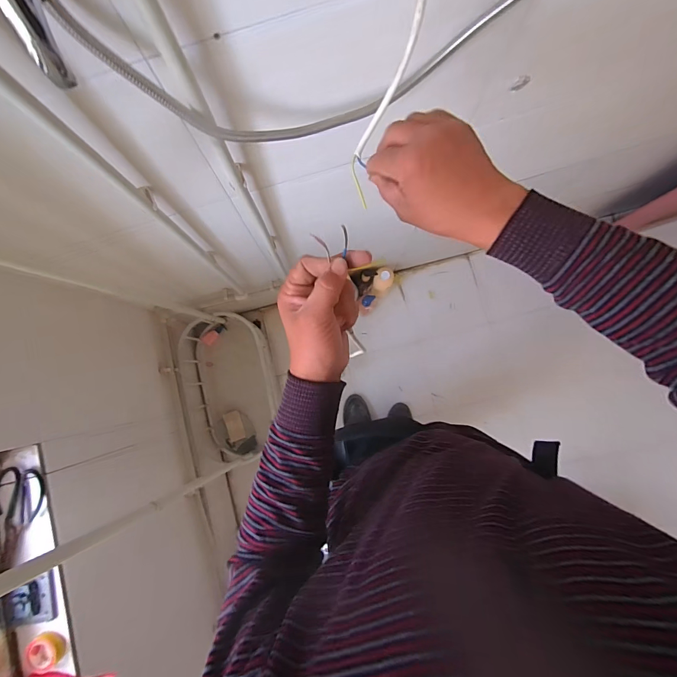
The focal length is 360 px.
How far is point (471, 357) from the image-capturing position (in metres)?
1.498

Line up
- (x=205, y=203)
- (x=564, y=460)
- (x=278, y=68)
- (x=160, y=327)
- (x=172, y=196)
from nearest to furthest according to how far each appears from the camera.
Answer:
1. (x=278, y=68)
2. (x=172, y=196)
3. (x=205, y=203)
4. (x=160, y=327)
5. (x=564, y=460)

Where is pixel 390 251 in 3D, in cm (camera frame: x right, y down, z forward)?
(19.1, -33.6, 144.6)

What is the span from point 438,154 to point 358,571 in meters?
0.362

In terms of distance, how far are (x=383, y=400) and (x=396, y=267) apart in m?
0.542

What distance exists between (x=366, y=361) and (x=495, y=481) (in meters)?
1.171

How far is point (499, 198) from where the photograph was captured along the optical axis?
341 millimetres

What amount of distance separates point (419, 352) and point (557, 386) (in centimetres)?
48.8

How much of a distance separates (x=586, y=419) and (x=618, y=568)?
123.1 centimetres

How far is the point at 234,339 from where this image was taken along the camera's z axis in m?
1.509

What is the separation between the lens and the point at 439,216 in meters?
0.354

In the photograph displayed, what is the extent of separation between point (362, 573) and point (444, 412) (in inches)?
51.05

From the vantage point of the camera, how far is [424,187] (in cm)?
34.1

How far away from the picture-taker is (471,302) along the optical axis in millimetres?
1567

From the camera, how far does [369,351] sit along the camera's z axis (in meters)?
1.527

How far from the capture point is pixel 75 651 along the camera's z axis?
583 mm

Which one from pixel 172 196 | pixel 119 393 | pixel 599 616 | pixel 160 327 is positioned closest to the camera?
pixel 599 616

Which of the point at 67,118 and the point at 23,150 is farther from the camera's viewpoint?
the point at 23,150

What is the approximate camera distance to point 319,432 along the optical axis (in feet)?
1.251

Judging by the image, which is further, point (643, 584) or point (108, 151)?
point (108, 151)

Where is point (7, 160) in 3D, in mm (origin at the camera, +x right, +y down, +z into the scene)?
(-489, -261, 494)

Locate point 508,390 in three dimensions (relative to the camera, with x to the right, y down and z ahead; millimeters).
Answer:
(631, 201, 1439)

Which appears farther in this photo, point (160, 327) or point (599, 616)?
point (160, 327)
